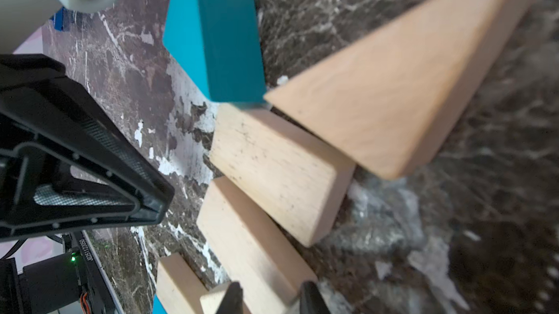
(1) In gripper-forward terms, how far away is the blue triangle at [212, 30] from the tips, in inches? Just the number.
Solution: 1.5
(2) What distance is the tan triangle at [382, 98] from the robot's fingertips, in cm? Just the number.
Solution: 7.6
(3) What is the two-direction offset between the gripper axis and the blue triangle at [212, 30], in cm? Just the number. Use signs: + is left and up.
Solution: 2.1, 7.9
